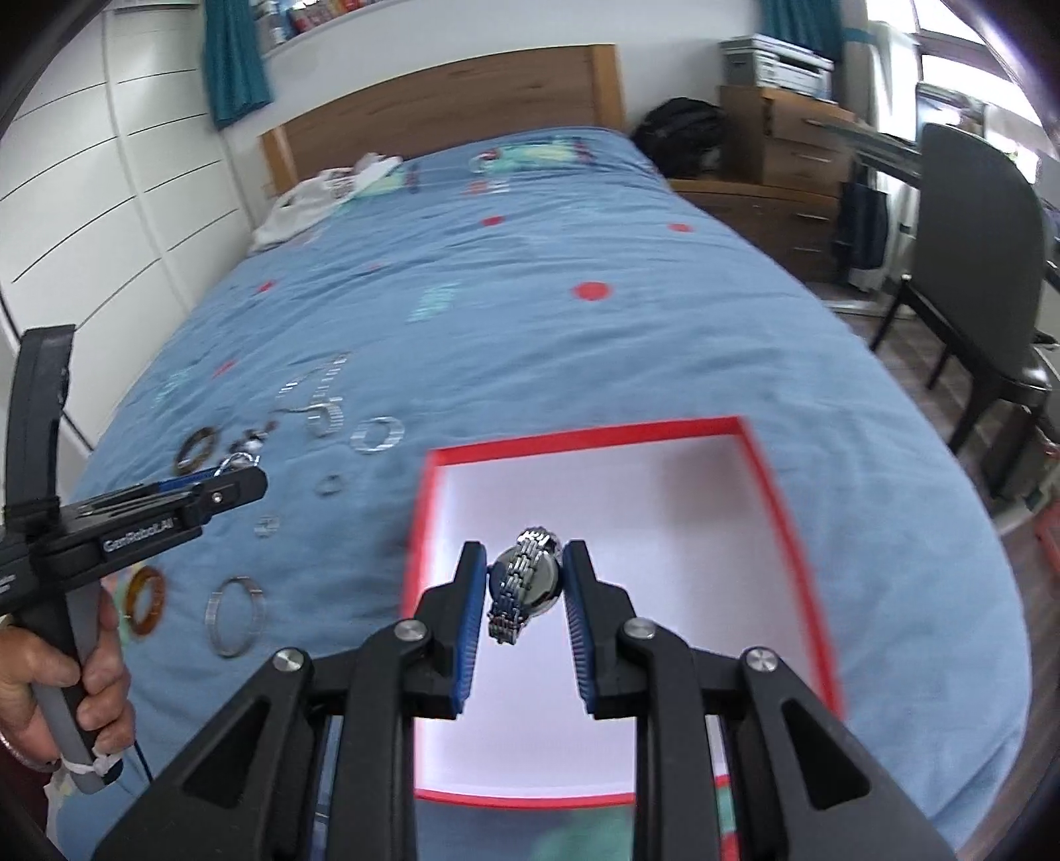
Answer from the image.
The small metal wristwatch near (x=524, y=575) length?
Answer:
0.031 metres.
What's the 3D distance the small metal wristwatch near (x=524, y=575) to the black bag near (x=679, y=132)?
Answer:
1.641 metres.
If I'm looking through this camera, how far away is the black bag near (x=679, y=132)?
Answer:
1.087 metres.
